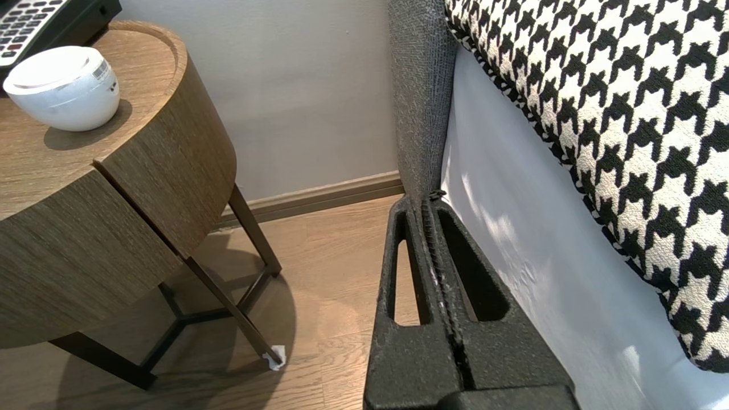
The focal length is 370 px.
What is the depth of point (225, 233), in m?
1.08
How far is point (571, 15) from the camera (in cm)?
20.2
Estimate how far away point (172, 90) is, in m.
0.34
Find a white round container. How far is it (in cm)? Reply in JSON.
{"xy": [61, 84], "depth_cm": 30.1}
